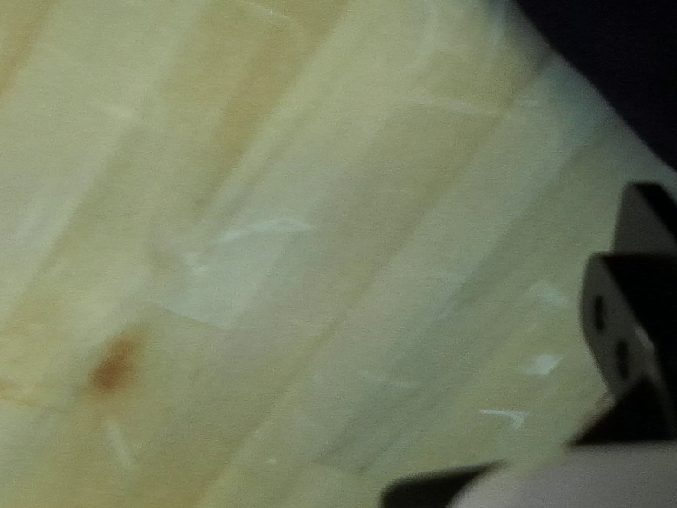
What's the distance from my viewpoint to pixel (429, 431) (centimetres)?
approximately 30.6cm

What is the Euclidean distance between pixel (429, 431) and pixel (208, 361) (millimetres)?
approximately 87mm

